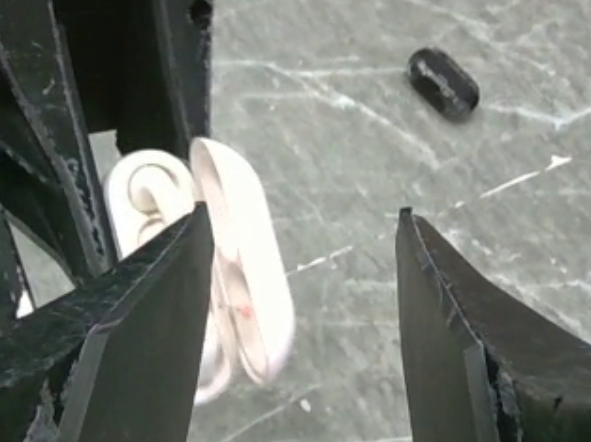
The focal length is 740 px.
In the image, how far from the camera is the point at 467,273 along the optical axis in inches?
4.31

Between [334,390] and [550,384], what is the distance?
1.459ft

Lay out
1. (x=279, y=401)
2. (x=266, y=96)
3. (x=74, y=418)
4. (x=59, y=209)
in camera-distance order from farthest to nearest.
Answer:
(x=266, y=96), (x=279, y=401), (x=59, y=209), (x=74, y=418)

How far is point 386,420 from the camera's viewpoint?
1.649ft

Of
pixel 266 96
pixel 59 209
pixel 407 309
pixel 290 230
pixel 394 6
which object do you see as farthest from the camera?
pixel 394 6

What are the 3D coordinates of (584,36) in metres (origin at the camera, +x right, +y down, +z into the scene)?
(0.272, -0.173, 0.672)

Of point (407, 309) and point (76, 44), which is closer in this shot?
point (407, 309)

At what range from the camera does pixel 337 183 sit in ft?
1.83

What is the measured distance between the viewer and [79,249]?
7.85 inches

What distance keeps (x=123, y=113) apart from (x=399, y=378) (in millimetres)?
331

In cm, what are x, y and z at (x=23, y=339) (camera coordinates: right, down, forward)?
(-3.1, 1.3, 8.8)

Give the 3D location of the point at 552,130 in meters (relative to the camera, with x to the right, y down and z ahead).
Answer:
(0.220, -0.077, 0.621)

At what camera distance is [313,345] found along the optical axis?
51.0 centimetres

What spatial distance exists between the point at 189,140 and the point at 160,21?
1.35 inches

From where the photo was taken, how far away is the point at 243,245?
18.8cm

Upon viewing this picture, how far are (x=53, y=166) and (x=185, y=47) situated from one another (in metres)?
0.05

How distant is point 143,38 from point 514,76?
487mm

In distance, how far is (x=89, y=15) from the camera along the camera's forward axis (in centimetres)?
22.1

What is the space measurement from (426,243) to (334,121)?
460mm

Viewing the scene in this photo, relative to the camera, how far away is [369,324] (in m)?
0.52

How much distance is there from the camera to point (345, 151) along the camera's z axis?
1.869 feet

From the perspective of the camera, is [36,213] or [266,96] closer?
[36,213]
